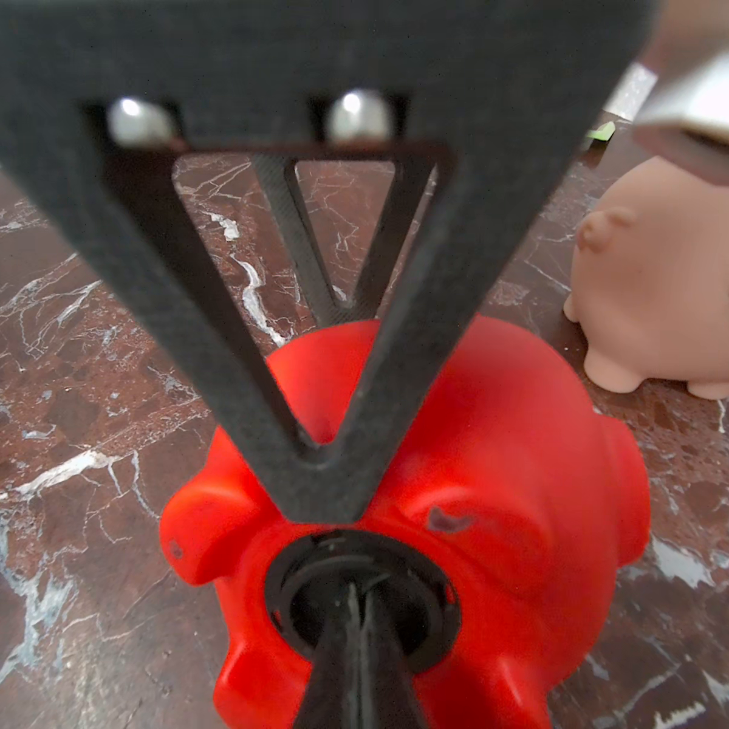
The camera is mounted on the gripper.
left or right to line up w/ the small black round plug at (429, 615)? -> Right.
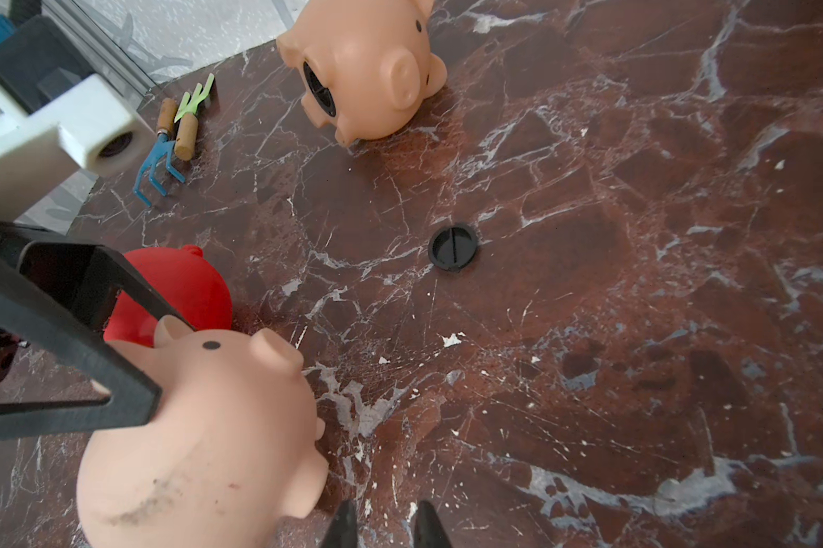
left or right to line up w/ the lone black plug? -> Right.
